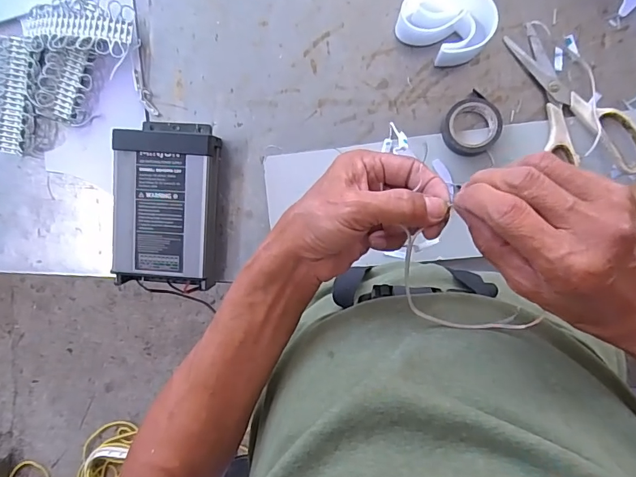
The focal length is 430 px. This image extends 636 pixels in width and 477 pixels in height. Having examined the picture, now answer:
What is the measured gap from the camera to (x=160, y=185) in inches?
18.33

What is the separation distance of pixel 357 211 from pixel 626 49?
38.8 cm

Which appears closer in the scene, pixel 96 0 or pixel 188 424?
pixel 188 424

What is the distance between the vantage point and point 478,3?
1.405 ft

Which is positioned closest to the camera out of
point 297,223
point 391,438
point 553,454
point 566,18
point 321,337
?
point 553,454

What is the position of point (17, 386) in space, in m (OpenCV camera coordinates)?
(-1.005, 0.494, 1.380)

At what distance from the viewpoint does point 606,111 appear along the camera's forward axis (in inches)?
17.96

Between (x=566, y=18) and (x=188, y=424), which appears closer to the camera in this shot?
(x=188, y=424)

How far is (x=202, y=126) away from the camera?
19.78 inches

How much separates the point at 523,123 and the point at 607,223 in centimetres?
27.5

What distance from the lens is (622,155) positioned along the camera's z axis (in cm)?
45.8

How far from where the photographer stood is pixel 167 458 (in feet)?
1.02

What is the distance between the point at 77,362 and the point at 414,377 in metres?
1.40

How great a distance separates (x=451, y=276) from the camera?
1.305 ft

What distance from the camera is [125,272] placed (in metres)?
0.47

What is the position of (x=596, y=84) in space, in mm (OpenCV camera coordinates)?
(289, -161, 465)

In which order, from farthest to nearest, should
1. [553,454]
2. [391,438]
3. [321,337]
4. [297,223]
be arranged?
[321,337] → [297,223] → [391,438] → [553,454]

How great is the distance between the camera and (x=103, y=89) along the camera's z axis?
49.8 centimetres

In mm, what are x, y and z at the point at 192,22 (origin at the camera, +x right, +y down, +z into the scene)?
(-150, -255, 494)

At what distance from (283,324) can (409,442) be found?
0.12m

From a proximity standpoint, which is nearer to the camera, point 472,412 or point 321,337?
point 472,412

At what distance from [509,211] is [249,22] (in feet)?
1.26

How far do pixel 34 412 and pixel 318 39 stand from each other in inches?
59.93
